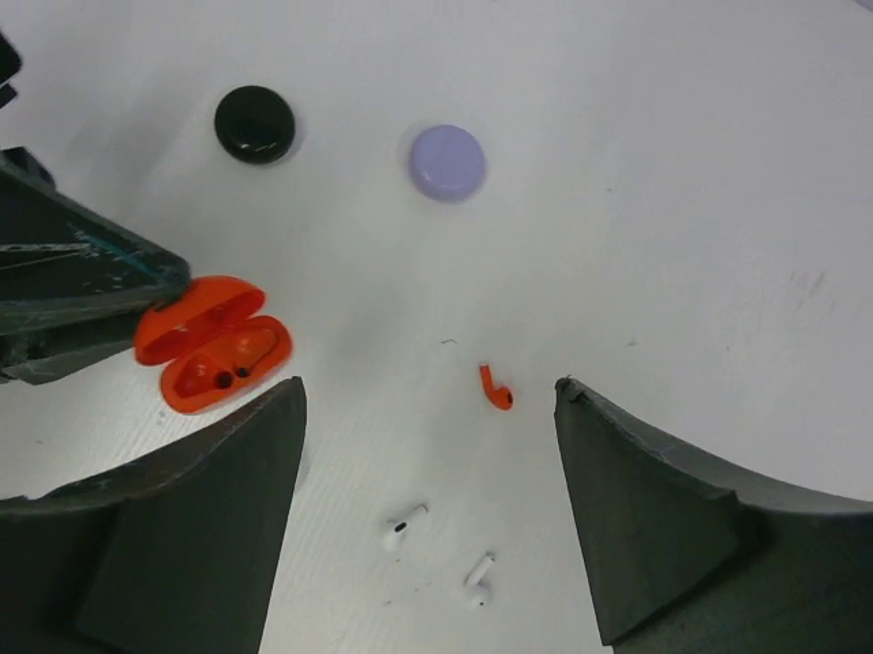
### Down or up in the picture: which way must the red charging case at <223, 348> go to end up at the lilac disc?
up

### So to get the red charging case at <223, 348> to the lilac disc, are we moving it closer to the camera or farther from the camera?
farther

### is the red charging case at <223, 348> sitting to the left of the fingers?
yep

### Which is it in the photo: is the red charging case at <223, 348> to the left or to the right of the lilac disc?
left

